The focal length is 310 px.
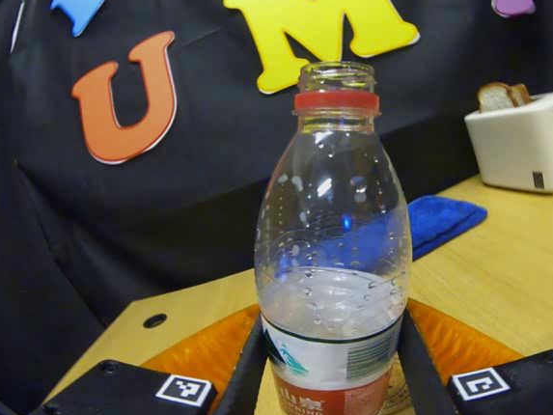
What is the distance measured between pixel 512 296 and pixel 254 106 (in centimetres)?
51.1

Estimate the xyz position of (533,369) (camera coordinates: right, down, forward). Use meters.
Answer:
(0.072, 0.060, 0.056)

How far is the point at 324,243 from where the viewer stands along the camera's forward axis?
9.5cm

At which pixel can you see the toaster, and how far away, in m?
(524, 141), 0.338 m

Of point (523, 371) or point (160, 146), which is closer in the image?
point (523, 371)

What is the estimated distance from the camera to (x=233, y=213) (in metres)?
0.586

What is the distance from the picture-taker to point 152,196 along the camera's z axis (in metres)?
0.586

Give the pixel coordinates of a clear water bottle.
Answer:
[333,246]

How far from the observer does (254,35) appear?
499 mm

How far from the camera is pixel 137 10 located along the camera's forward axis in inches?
20.75

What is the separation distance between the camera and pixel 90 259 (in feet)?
2.042

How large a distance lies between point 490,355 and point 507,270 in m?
0.247

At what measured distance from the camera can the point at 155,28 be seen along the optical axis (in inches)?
20.90

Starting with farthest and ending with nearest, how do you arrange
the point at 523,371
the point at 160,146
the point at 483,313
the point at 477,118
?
the point at 160,146, the point at 477,118, the point at 483,313, the point at 523,371

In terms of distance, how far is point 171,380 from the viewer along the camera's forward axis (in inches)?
3.12

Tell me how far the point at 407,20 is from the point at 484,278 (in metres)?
0.540

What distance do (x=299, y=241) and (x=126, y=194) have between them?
1.925 feet

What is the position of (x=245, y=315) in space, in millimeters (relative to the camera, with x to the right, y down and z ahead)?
(-16, 57, 136)

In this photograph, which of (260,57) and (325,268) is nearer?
(325,268)
